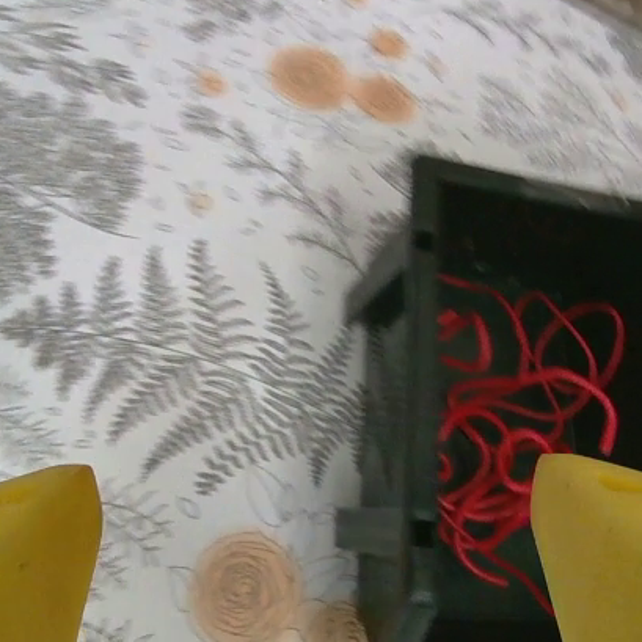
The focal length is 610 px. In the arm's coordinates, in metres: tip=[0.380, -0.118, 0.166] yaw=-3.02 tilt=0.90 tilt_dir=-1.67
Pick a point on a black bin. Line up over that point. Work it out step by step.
Black bin: at (518, 234)
Where the gripper would land: (208, 518)
Offset right in the picture ~ 0.112 m
Offset up in the picture ~ 0.103 m
Picture right, in the arm's axes = (cos(yaw), sin(yaw)) = (cos(-3.02), sin(-3.02)) = (-0.993, -0.121)
Picture up, in the arm's axes = (-sin(yaw), cos(yaw)) = (0.121, -0.993)
Move = offset right * picture right + offset up * picture up = 0.112 * (-0.993, -0.121) + 0.103 * (0.121, -0.993) = (-0.099, -0.116) m
New position = tip + move = (0.380, -0.118) + (-0.099, -0.116) = (0.281, -0.234) m
Length of the move = sqrt((-0.099)**2 + (-0.116)**2) = 0.153 m
Lined up before the move (within 0.02 m)? 0.153 >= 0.02, so no
